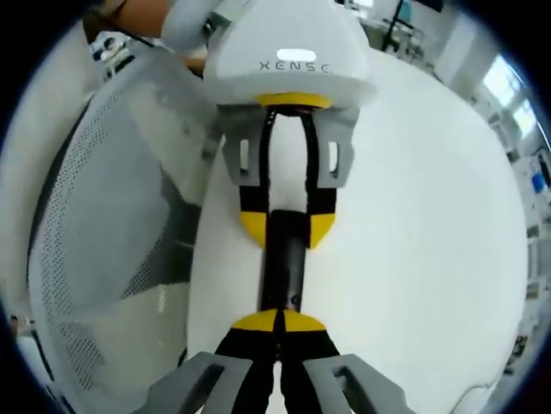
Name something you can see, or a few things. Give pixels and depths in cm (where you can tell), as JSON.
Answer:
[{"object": "remote", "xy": [284, 266], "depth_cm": 16.2}, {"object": "chair", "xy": [95, 258]}]

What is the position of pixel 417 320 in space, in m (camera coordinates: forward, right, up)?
(0.155, 0.180, -0.127)

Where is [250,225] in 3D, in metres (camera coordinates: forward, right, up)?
(0.154, -0.022, -0.004)

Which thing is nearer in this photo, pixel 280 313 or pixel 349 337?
pixel 280 313

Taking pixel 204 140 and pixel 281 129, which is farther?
pixel 204 140

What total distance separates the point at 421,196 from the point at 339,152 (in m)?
0.18

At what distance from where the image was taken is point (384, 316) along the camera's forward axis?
16.1 cm

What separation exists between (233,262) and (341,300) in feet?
0.39

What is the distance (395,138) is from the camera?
22.1 cm

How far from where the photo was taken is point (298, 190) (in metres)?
0.20

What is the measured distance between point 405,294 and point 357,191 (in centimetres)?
13.9

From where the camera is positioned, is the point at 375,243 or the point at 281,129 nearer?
the point at 375,243

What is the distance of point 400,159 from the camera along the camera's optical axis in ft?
0.69

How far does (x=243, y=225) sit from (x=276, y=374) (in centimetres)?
17.2

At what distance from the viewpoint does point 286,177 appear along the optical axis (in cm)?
20.4

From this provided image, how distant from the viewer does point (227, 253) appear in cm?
18.3

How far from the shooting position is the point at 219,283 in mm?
175

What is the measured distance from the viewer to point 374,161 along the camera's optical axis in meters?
0.21
